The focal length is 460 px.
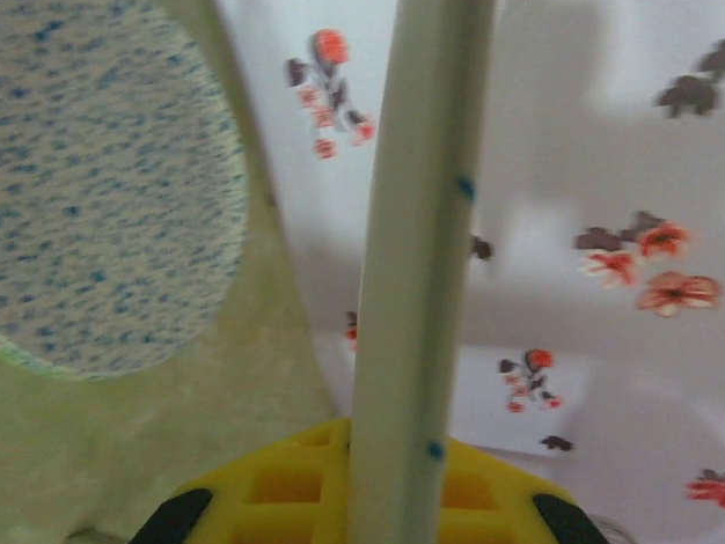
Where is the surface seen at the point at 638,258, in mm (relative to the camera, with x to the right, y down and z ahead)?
(266, -13, 433)

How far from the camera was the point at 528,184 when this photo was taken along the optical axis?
41.9 centimetres

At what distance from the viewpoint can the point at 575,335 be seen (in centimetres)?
50.4

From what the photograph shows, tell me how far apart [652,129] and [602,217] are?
0.085 metres

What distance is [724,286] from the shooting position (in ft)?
1.395

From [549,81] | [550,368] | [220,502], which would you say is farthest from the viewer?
[550,368]

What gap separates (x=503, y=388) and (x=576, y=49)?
0.399m

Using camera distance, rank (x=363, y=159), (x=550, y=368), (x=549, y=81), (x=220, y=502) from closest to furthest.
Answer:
(x=220, y=502) < (x=549, y=81) < (x=363, y=159) < (x=550, y=368)

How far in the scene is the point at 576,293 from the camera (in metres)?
0.473

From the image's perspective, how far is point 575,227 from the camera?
1.415 feet

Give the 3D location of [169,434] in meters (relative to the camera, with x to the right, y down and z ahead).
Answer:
(-0.156, 0.132, 0.367)

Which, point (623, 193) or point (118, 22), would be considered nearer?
point (118, 22)

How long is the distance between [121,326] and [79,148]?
11.5cm

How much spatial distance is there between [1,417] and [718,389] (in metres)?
0.642

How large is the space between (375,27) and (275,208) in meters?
0.216

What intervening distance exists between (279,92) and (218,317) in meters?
0.220

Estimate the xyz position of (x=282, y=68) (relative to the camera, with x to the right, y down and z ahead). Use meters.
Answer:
(-0.074, -0.186, 0.416)

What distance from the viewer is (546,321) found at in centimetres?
50.5

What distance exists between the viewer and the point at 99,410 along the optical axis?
30.4 cm

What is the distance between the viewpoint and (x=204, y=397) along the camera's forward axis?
408 mm

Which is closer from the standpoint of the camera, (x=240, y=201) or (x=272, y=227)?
(x=240, y=201)

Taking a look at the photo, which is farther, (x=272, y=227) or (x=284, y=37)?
(x=272, y=227)

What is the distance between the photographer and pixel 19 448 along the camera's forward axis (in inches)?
10.05
